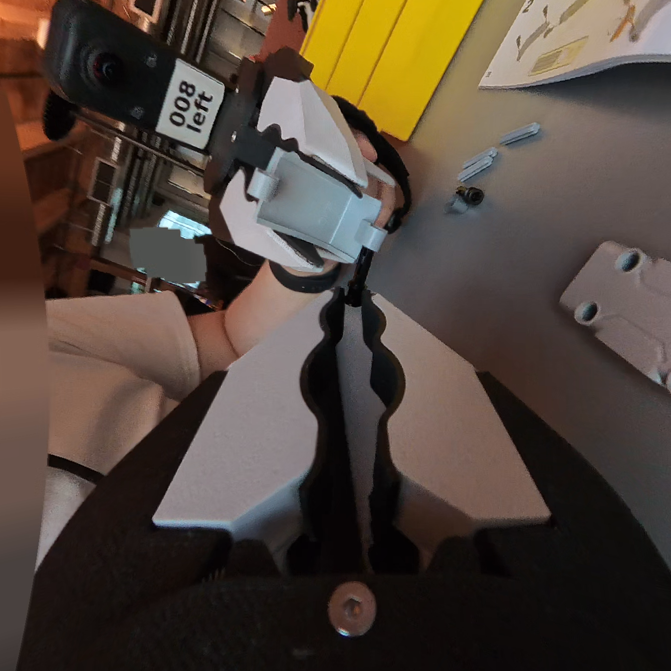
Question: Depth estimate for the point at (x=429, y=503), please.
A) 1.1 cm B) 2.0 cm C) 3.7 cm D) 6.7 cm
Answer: D

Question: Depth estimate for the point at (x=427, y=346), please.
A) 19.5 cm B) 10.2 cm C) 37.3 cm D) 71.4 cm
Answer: B

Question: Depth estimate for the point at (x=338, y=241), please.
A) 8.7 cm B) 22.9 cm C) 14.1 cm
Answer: C

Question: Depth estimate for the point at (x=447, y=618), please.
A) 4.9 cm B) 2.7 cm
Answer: A

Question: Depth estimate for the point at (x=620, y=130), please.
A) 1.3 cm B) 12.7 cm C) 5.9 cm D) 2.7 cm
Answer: B

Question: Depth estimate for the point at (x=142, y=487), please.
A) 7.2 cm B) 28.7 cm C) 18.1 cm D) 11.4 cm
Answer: A

